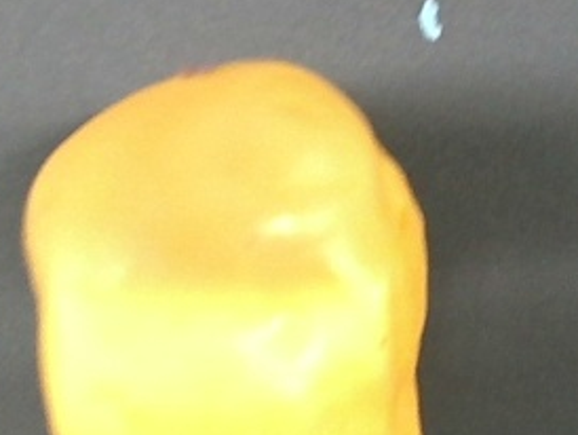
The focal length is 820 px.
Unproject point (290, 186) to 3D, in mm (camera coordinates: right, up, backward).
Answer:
(0, 4, -110)

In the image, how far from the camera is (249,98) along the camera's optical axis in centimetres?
11.6

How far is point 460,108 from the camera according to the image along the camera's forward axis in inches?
5.76

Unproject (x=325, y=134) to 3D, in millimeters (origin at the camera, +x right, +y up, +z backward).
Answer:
(5, 11, -113)

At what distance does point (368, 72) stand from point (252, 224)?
4.8cm

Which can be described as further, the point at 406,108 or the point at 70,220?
the point at 406,108

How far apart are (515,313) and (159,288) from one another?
0.078 meters

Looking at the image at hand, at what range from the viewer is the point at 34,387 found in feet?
0.500

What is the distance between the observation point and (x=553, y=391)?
0.158 meters

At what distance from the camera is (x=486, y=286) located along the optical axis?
15.3 centimetres

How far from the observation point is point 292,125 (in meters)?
0.113

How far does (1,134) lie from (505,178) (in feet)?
0.294

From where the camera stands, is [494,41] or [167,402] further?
[494,41]

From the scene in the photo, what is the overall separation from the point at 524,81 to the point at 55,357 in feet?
0.303

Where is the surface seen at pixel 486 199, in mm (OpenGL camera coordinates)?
(36, 3, -150)

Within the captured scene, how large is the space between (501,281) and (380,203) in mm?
52

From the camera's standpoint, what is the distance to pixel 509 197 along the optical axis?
0.150 m

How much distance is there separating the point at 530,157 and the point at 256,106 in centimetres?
5.9

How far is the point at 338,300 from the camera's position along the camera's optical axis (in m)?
0.107

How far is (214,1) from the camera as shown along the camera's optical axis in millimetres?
141

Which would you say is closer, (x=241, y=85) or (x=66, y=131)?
(x=241, y=85)
